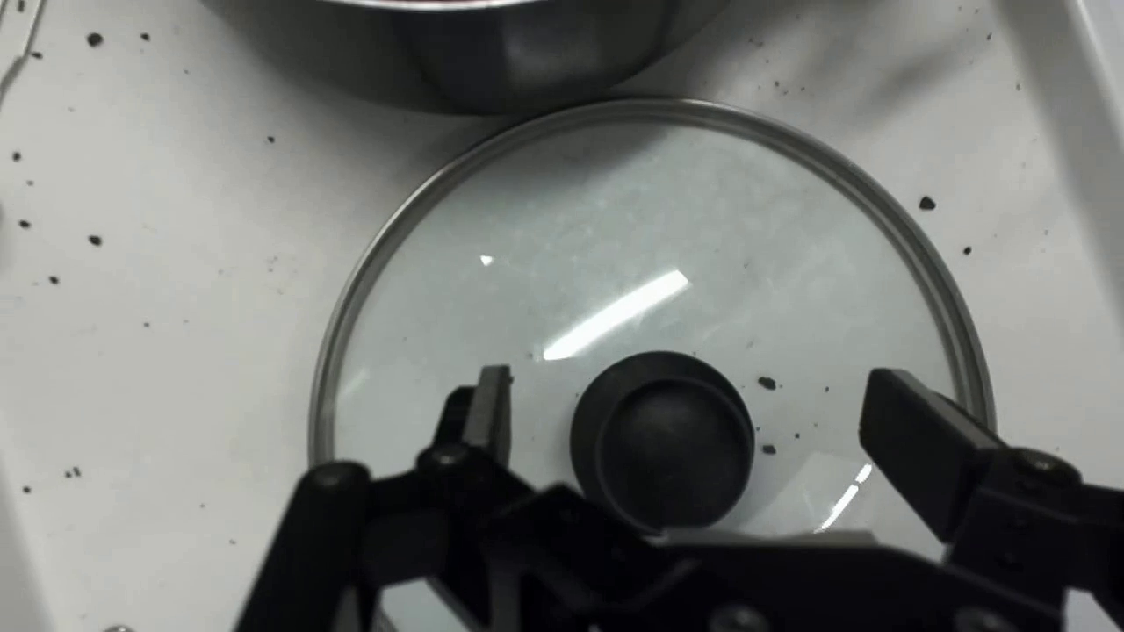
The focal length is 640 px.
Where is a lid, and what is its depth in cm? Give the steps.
Location: (650, 225)
Edge pixels: (361, 260), (981, 358)
Span in pixels = sqrt((981 - 361)^2 + (358 - 260)^2) = 628 px
Actual span ≈ 24.4 cm
Distance from the camera = focal length * actual span / span in pixels = 640 * 24.4 / 628 = 24.9 cm
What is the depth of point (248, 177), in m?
0.254
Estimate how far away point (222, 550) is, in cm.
24.9
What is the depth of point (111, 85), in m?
0.255
